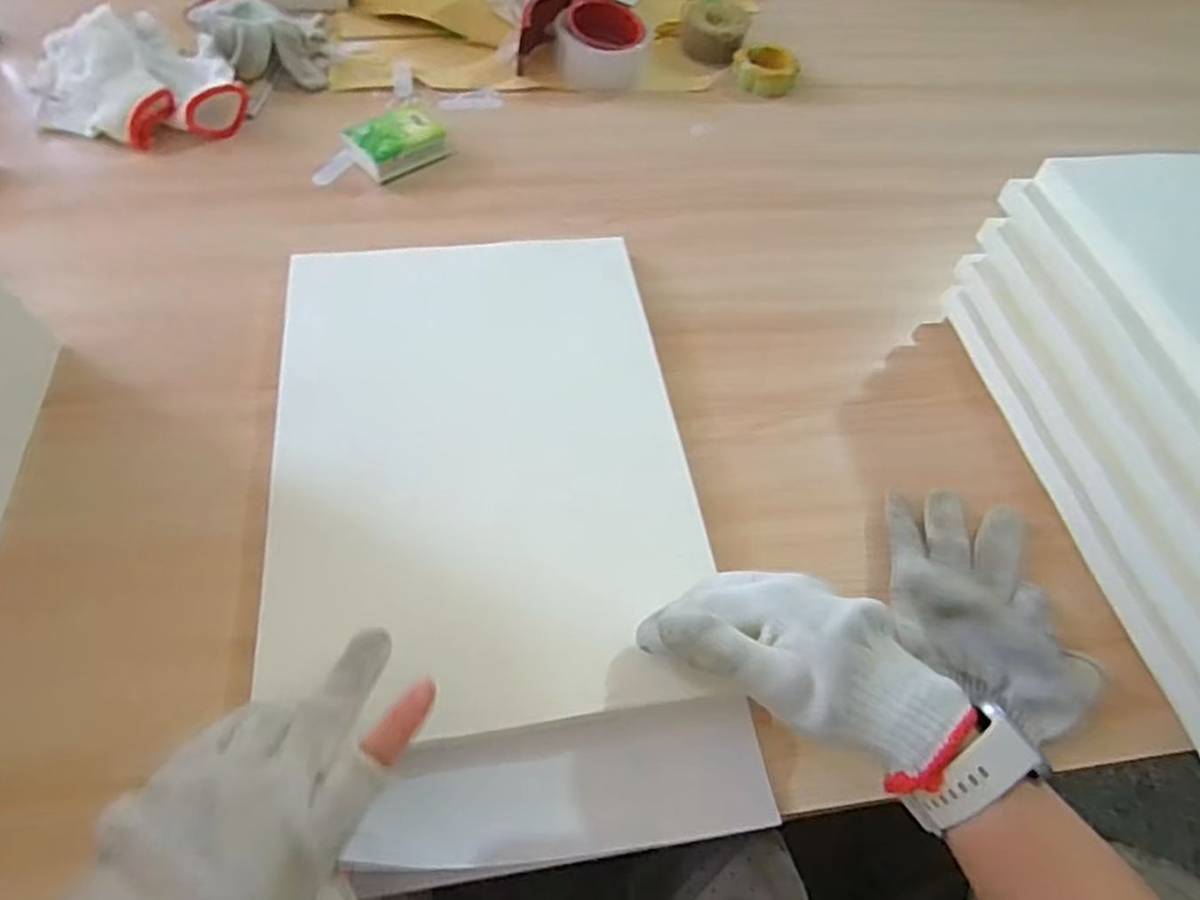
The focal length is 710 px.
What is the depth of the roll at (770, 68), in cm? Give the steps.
Edge pixels: (733, 71), (800, 71)
Physical span ~ 7.1 cm
Span in the image = 800 - 733 = 67 px
Distance from the camera = focal length * physical span / span in the image = 710 * 7.1 / 67 = 75.2 cm
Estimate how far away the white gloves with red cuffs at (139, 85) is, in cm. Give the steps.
Edge pixels: (37, 61), (248, 103)
Physical span ~ 19.5 cm
Span in the image = sqrt((248 - 37)**2 + (103 - 61)**2) = 215 px
Distance from the camera = focal length * physical span / span in the image = 710 * 19.5 / 215 = 64.4 cm
